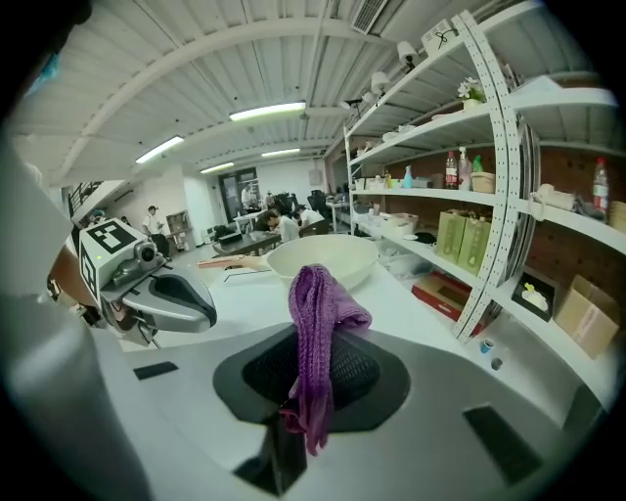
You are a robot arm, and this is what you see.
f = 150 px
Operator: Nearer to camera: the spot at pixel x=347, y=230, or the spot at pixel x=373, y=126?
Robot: The spot at pixel x=373, y=126.
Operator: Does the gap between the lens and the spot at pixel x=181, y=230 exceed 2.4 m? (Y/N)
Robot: Y.
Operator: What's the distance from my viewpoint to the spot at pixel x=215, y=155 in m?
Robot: 3.85 m.
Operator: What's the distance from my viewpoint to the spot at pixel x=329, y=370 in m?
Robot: 0.08 m.
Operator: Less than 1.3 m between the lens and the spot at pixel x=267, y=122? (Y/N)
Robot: N.
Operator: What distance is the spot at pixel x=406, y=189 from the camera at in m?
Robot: 1.00 m.
